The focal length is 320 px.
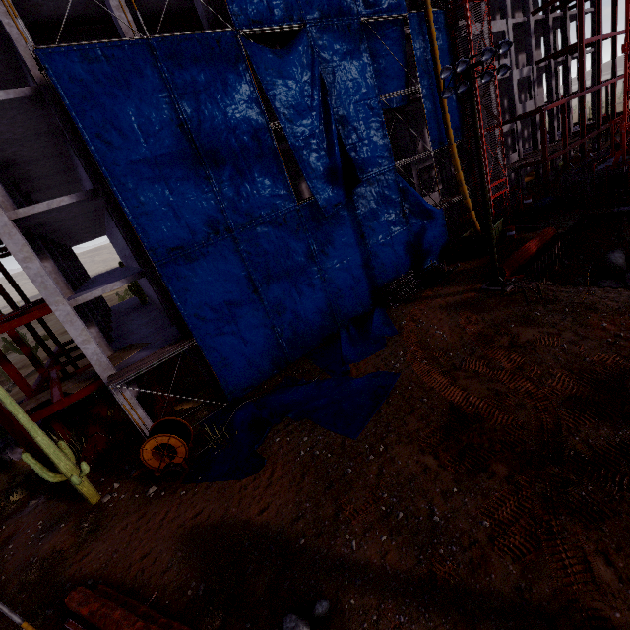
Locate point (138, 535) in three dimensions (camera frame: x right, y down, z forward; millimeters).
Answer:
(-6232, 7794, 11109)

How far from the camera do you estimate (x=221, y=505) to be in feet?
36.3

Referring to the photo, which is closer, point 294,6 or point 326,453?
point 326,453

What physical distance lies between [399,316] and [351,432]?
9212 mm

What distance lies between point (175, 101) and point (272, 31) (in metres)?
6.34

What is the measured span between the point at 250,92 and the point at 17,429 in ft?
60.6

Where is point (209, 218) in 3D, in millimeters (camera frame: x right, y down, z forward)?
(-4987, -4569, 14844)

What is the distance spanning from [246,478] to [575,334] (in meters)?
14.1

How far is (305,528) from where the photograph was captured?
9.32 metres

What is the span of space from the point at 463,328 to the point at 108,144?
17.5m

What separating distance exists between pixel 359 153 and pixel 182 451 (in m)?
18.4

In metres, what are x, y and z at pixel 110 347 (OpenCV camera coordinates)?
(-11.90, 1.92, 18.36)

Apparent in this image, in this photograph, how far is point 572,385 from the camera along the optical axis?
1063cm

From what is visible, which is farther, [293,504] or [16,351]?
[16,351]

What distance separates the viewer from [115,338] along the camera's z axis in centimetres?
2258

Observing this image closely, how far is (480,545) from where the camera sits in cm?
748

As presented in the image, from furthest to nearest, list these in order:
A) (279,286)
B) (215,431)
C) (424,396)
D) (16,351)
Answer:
(16,351)
(279,286)
(215,431)
(424,396)

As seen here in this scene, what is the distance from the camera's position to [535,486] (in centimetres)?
827

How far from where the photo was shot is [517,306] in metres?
15.9

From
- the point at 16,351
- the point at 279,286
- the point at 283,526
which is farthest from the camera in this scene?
the point at 16,351

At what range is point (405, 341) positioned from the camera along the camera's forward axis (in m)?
16.5

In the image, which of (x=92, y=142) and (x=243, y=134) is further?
(x=243, y=134)

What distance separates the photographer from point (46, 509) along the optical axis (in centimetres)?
1412
